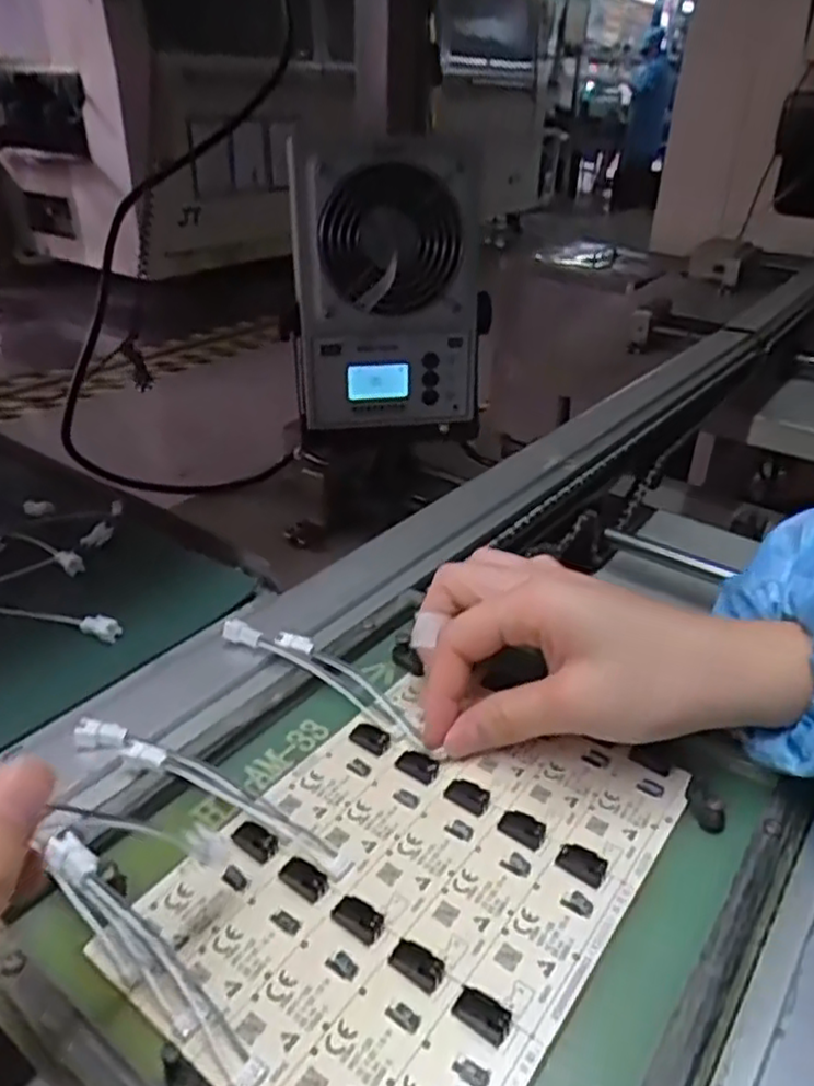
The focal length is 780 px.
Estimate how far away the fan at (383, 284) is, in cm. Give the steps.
Edge pixels: (386, 137), (390, 428)
Actual size ≈ 23.6 cm
Apparent size = √((390 − 386)² + (428 − 137)²) = 291 px
Distance = focal length × actual size ÷ apparent size = 780 × 23.6 ÷ 291 = 63.3 cm
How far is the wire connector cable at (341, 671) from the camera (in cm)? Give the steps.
Edge pixels: (222, 628), (444, 754)
Actual size ≈ 11.3 cm
Apparent size = √((444 − 222)² + (754 − 628)²) = 255 px
Distance = focal length × actual size ÷ apparent size = 780 × 11.3 ÷ 255 = 34.6 cm
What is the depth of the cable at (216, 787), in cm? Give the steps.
Edge pixels: (78, 724), (350, 863)
Actual size ≈ 11.4 cm
Apparent size = √((350 − 78)² + (863 − 724)²) = 305 px
Distance = focal length × actual size ÷ apparent size = 780 × 11.4 ÷ 305 = 29.2 cm
